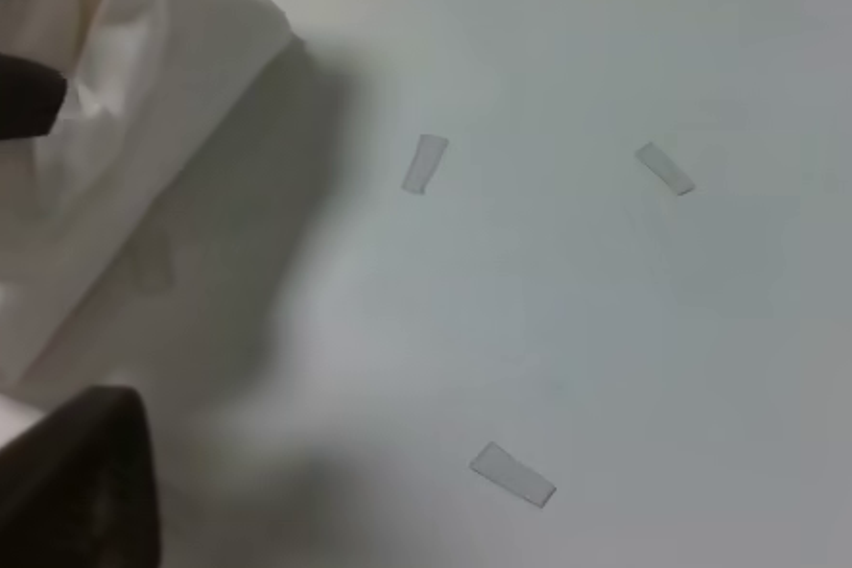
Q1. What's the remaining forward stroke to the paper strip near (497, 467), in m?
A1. I'd say 0.225 meters.

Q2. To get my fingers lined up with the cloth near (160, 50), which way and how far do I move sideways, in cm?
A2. Should be 13.9 centimeters left.

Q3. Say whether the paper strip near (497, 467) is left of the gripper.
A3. Yes

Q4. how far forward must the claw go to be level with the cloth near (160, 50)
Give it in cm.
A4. Roughly 29.1 centimeters ahead of the tips.

